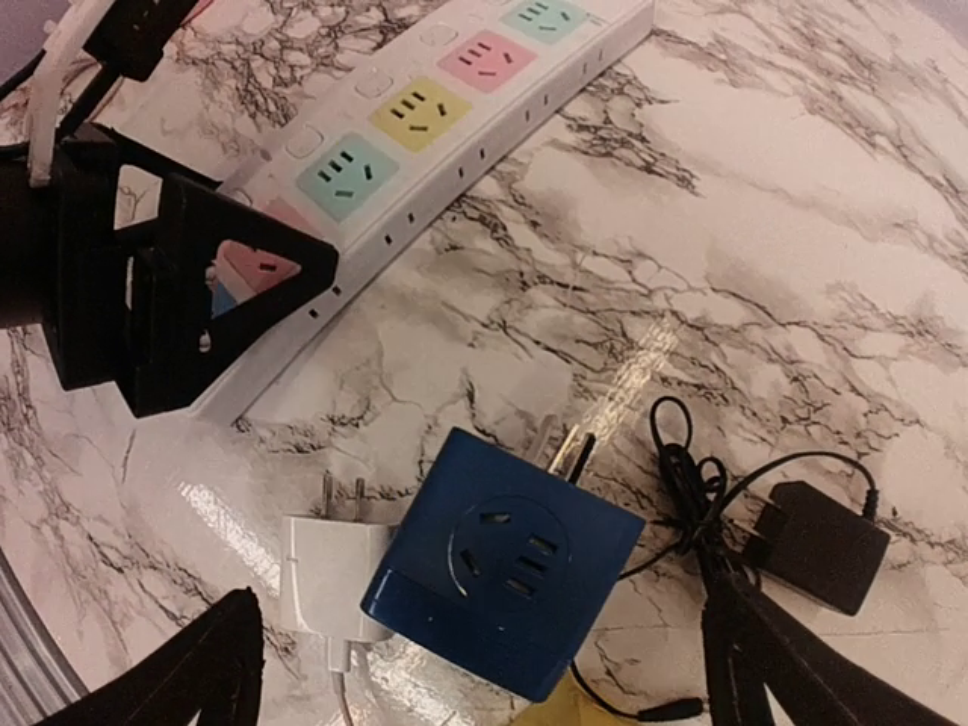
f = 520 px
If objects in the photo were listed from top to bottom, which of the power strip or the white plug at 330,558 would come earlier? -> The power strip.
Suppose the picture is reflected across a vertical line. Would the white plug at 330,558 then sit to the right or left of the blue cube plug at 499,570? -> Right.
Switching sharp focus from the blue cube plug at 499,570 to the power strip, should the focus distance move farther or nearer? -> Farther.
Cropping slivers off the image's lower edge, which object is lost sooner, the blue cube plug at 499,570 or the power strip? -> The blue cube plug.
First claim: the power strip is not nearer the camera than the blue cube plug at 499,570. Second claim: the blue cube plug at 499,570 is not nearer the camera than the power strip. Which is mistaken, the second claim or the first claim? -> The second claim.
Which side of the blue cube plug at 499,570, left or right from the camera's view, is nearer to the white plug at 330,558 for a hand to reach in? -> Left.
